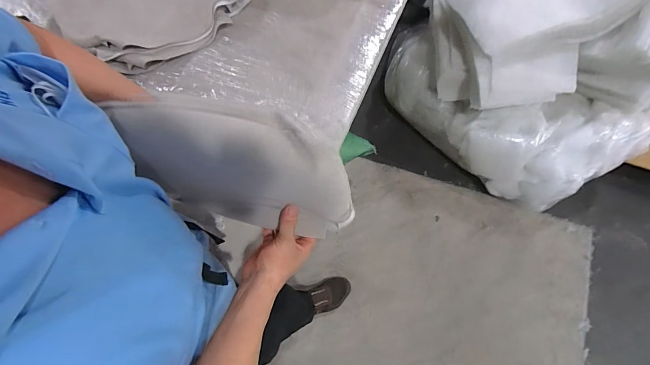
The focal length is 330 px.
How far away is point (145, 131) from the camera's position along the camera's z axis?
1.363ft

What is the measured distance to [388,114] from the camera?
1.593 metres

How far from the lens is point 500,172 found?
1281 millimetres

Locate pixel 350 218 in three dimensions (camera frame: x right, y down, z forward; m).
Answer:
(0.040, 0.055, 0.517)

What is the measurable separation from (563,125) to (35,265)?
1.407 meters

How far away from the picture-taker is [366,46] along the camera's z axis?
0.825 metres

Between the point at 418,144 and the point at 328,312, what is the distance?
83.7 cm

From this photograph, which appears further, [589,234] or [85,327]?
[589,234]

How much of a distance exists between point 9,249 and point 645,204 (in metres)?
1.991

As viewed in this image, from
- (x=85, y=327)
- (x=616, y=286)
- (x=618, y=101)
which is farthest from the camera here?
(x=616, y=286)

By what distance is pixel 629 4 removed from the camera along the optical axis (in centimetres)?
99.0

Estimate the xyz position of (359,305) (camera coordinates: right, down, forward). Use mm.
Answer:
(134, 480, 1305)

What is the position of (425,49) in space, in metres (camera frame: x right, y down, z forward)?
(0.417, -0.553, 1.387)

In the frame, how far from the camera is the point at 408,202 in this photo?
1465mm

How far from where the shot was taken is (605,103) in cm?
118.0

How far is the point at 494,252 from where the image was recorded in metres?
1.362

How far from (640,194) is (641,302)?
0.468 m

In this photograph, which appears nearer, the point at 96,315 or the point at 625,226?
the point at 96,315

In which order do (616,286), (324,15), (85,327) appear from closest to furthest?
1. (85,327)
2. (324,15)
3. (616,286)

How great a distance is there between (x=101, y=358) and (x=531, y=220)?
1554 mm

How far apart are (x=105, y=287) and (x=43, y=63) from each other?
20.8 centimetres

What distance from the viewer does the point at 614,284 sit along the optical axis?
4.311 feet

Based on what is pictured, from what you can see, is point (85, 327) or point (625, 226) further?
point (625, 226)
